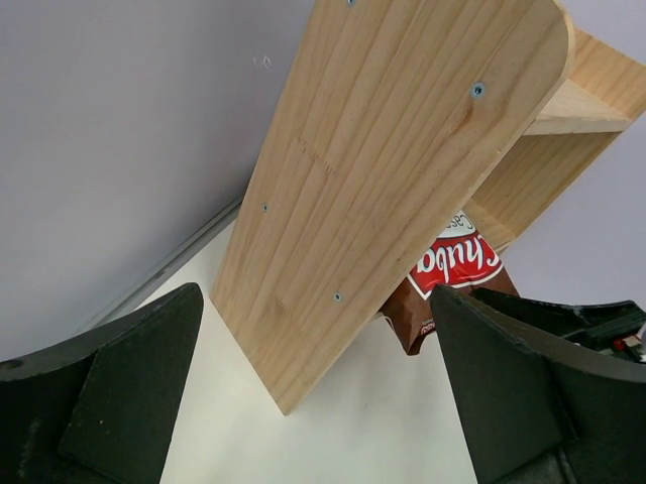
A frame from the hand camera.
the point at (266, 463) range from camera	0.446 meters
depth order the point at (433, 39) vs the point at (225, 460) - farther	the point at (225, 460)
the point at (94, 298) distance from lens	0.501 meters
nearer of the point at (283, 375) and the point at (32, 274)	the point at (32, 274)
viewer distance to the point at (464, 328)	0.119 meters
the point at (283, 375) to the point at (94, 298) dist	0.263 meters
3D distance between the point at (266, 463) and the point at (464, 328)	0.410 meters
